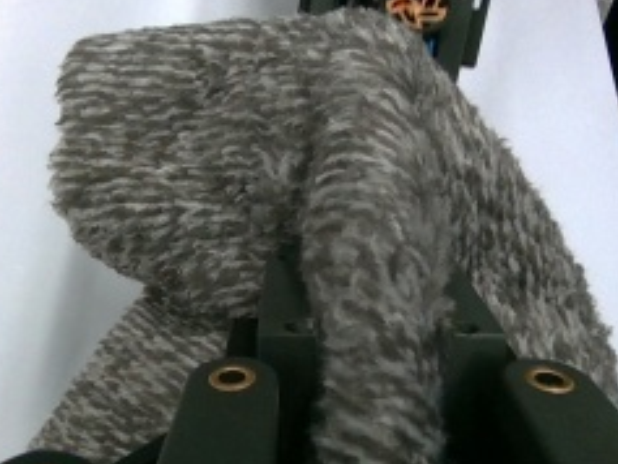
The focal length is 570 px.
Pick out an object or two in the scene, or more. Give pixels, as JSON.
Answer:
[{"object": "grey fuzzy cloth", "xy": [301, 199]}]

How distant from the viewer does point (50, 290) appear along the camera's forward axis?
186mm

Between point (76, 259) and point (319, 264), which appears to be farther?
point (76, 259)

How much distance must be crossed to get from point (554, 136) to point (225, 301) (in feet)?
0.55

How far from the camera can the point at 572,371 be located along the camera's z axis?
73 millimetres

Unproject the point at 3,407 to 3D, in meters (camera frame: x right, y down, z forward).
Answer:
(-0.093, 0.054, 0.170)

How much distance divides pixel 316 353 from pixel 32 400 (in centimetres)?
13.2

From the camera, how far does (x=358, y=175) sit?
0.278 feet

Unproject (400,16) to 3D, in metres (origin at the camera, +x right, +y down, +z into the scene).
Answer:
(0.025, -0.060, 0.160)

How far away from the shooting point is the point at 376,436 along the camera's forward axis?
0.07 m

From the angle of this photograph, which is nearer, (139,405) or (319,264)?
(319,264)

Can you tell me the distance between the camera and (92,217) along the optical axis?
0.11 meters

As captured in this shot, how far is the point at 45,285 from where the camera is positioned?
0.614ft

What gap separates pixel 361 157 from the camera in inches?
3.40

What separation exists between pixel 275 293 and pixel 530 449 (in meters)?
0.04

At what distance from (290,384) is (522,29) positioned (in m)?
0.22

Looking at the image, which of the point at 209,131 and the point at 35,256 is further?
the point at 35,256

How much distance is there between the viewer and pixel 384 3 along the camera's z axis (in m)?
0.16
